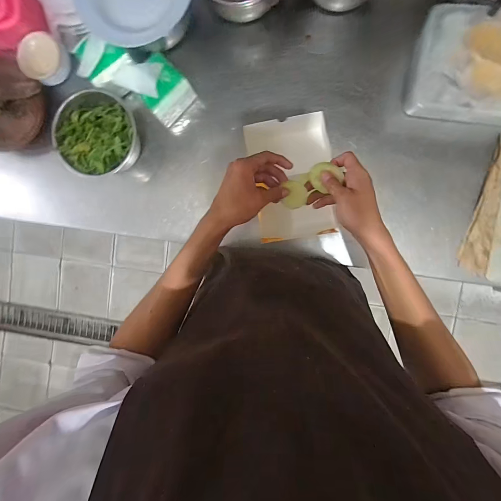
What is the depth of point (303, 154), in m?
0.553
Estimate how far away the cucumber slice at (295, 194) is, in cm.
43.7
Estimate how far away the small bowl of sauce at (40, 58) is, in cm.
58.6
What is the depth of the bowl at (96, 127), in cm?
60.2
